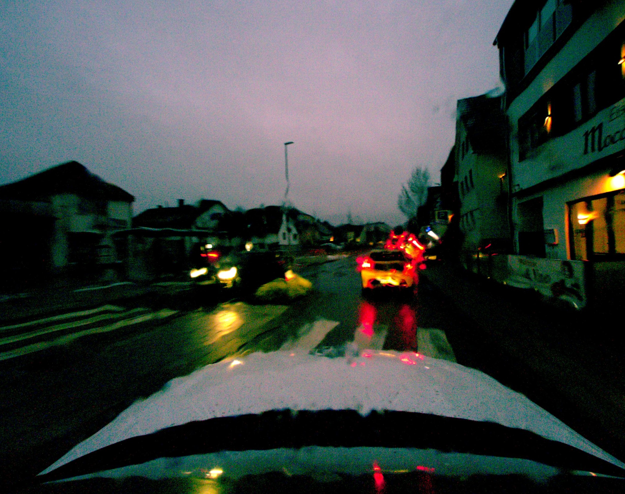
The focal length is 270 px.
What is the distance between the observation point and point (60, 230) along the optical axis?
67.4 ft

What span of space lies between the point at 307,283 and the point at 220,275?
3081 mm

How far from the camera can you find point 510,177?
1110cm

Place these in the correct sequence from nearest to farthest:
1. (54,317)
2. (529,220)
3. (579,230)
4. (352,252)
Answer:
(54,317) < (579,230) < (529,220) < (352,252)

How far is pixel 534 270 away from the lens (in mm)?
5701

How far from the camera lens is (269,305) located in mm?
6631

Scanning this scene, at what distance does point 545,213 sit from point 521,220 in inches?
77.1

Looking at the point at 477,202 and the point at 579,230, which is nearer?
the point at 579,230

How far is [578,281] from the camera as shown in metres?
4.36

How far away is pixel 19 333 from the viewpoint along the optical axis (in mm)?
5295

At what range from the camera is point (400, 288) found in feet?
26.4

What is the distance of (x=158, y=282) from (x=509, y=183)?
1565cm

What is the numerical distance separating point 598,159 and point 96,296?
15.0 m

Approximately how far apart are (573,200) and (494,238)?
28.8ft

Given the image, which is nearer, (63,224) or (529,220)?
(529,220)

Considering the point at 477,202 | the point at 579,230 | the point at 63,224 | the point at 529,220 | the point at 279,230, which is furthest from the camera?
the point at 279,230

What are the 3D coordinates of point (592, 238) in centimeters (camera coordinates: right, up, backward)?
(790, 23, -709)

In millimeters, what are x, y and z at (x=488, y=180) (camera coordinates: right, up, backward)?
(10841, 4029, -15774)

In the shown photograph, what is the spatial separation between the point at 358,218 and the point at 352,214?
636cm

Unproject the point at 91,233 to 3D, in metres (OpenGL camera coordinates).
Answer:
(-17.72, 1.05, -22.43)

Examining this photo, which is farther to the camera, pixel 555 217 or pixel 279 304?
pixel 555 217

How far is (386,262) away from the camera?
27.1 ft

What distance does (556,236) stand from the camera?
8.34m
